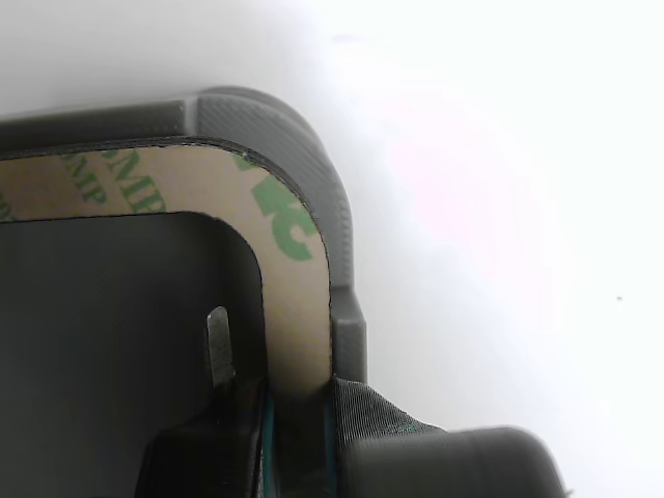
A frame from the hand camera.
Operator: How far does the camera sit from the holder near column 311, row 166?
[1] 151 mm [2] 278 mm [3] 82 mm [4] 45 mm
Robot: [1] 151 mm
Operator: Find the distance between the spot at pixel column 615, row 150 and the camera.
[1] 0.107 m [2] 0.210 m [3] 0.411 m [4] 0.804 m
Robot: [2] 0.210 m
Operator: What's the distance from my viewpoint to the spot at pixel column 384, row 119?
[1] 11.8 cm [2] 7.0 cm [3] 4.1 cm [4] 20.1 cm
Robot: [4] 20.1 cm
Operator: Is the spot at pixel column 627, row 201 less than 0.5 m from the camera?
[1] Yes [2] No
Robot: [1] Yes
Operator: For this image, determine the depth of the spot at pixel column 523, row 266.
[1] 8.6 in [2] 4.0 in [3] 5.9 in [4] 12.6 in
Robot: [1] 8.6 in
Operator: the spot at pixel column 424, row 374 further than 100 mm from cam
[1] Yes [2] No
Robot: [1] Yes
